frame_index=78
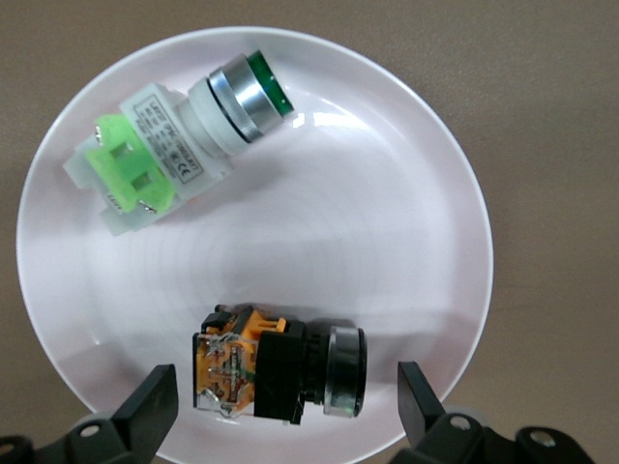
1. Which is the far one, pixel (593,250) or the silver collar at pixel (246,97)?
pixel (593,250)
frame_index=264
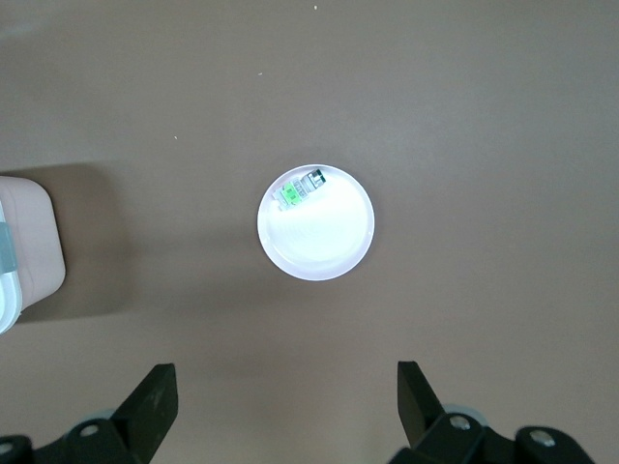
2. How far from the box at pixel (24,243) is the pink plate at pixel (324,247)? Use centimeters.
approx. 43.5 centimetres
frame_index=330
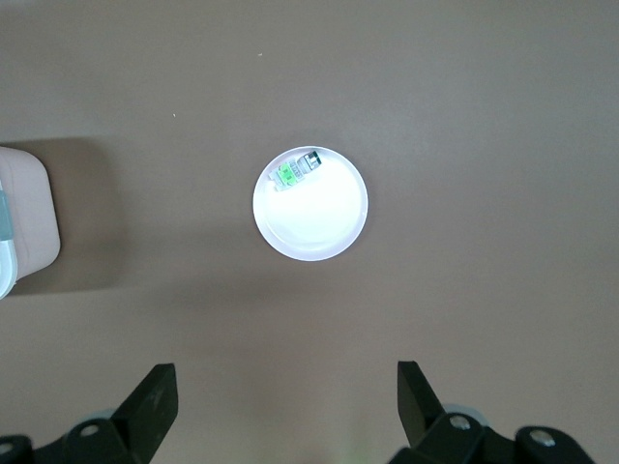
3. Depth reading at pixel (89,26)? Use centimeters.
approx. 58.1 centimetres
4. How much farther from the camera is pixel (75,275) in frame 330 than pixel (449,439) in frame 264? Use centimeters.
54.8 centimetres
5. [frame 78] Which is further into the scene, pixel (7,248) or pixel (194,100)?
pixel (7,248)
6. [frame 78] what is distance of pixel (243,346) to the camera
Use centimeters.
approx. 14.6 centimetres
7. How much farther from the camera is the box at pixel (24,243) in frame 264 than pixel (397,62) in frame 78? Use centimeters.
37.9 centimetres
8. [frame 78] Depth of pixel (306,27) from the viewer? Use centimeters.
approx. 14.1 centimetres
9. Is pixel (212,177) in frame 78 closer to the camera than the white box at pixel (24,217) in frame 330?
yes
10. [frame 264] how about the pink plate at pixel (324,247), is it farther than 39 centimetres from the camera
yes
